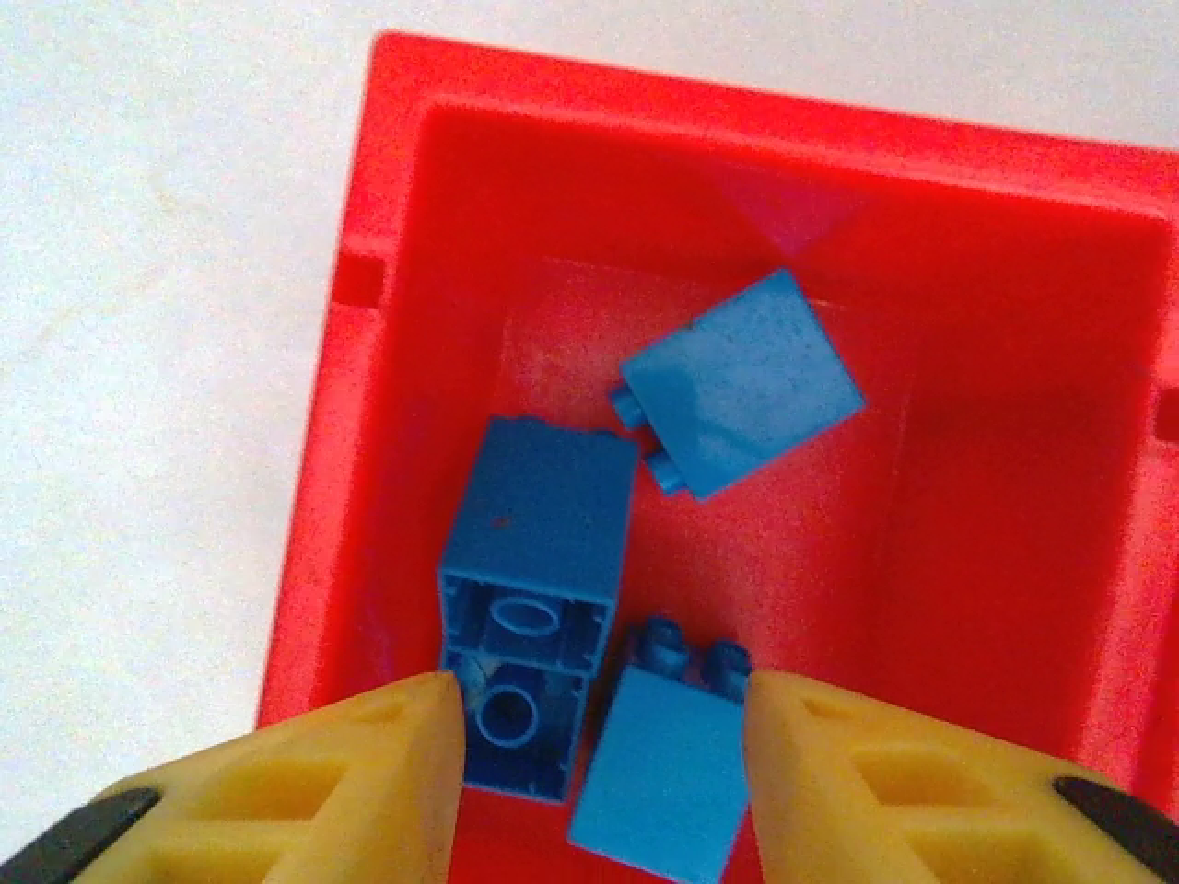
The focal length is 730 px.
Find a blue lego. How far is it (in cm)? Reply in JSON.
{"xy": [750, 378], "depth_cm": 13.9}
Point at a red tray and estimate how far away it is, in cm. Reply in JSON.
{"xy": [960, 557], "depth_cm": 13.3}
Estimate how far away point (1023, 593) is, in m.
0.11
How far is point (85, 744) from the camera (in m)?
0.18
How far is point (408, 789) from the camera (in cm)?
7.0
